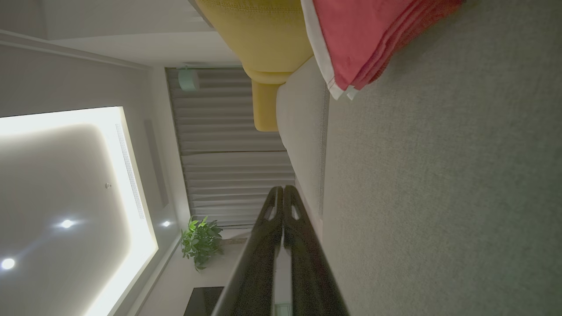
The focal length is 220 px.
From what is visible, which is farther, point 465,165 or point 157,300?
point 157,300

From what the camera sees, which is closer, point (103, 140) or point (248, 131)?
point (103, 140)

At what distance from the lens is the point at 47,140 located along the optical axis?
1.776m

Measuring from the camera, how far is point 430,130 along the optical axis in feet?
0.493

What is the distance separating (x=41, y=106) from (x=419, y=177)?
278.4cm

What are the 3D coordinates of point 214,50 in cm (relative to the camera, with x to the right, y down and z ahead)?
(-71.0, -134.1, 228.3)

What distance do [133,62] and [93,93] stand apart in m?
0.821

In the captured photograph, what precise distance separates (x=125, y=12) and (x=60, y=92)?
3.539ft

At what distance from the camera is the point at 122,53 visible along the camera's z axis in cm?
227.9

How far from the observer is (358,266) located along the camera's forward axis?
266 mm

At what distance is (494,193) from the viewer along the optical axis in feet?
0.364

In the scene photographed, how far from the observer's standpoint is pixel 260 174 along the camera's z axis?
4.156 meters

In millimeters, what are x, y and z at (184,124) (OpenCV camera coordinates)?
(-1690, -894, 3741)

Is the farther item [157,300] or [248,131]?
[248,131]

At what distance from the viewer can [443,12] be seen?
118mm

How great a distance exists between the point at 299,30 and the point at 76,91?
2711 millimetres

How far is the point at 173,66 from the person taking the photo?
10.892 feet

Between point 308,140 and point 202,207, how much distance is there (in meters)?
3.936

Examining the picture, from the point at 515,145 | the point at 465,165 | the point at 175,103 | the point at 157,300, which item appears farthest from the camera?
the point at 175,103

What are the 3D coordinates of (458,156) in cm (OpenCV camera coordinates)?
(10.9, -1.2, 13.1)

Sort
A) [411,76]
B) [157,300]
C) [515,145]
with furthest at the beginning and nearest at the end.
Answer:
[157,300], [411,76], [515,145]

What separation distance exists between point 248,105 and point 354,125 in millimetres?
3744

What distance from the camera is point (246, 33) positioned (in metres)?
0.578
